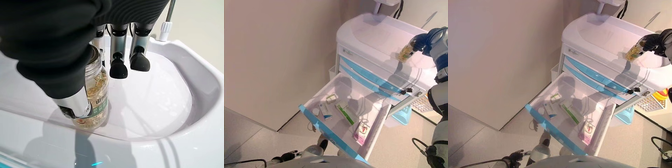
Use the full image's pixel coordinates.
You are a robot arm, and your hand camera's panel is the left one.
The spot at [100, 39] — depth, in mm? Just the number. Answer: 122
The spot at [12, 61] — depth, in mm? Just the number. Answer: 312
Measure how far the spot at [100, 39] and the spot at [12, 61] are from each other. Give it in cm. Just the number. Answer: 33.4
